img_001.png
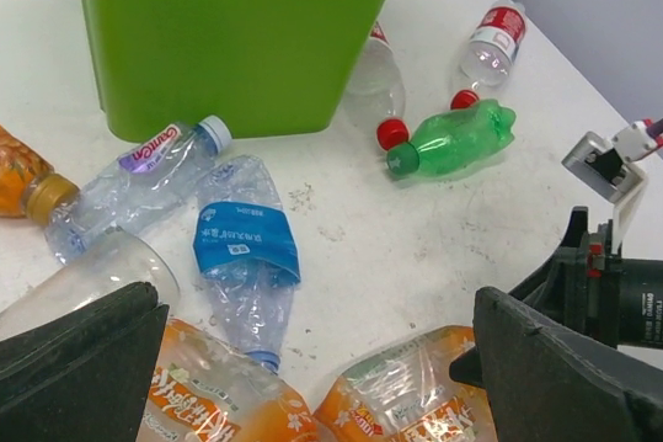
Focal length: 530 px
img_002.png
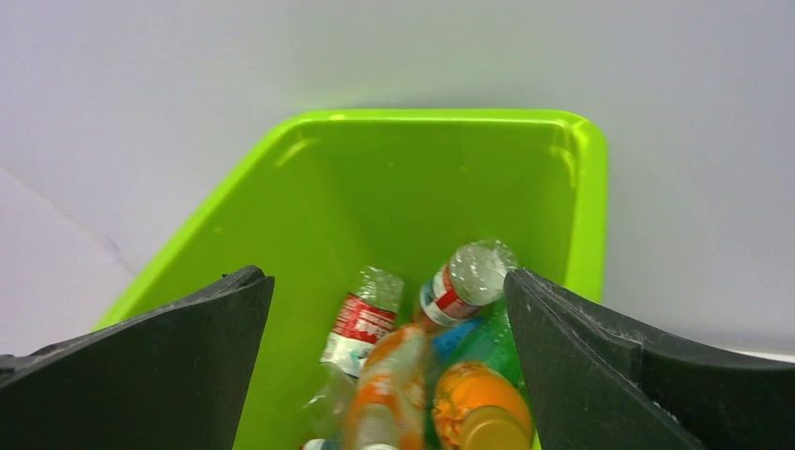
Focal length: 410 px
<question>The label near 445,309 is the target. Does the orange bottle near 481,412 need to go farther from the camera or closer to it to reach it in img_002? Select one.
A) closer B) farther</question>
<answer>B</answer>
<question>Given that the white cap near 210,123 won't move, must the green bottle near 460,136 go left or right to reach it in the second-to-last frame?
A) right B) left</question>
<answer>B</answer>
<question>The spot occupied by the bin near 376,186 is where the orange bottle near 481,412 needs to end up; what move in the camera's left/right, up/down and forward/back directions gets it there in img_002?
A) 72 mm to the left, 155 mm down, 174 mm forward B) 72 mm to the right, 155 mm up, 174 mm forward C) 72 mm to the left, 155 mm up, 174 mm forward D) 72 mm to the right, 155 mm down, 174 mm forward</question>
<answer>C</answer>
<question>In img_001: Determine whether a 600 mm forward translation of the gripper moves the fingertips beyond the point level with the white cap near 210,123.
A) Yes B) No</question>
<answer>A</answer>
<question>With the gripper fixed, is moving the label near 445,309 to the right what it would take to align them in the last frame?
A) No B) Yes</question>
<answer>A</answer>
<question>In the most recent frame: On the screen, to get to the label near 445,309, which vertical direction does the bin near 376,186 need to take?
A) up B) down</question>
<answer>B</answer>
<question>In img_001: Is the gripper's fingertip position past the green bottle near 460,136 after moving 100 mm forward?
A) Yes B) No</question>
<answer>B</answer>
